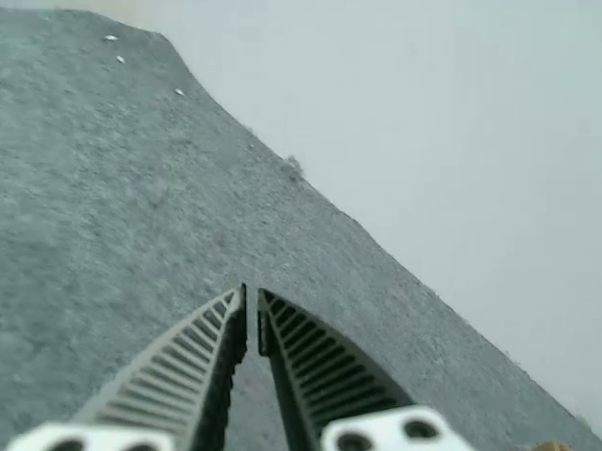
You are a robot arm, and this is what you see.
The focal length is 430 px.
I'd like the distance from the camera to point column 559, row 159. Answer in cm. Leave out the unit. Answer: 40.1
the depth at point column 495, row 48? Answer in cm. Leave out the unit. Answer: 39.4
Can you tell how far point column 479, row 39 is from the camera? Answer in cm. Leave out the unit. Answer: 39.7
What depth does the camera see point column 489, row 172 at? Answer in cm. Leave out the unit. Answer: 43.2
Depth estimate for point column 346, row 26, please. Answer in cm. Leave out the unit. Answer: 43.4
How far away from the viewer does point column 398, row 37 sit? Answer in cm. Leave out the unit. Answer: 42.1
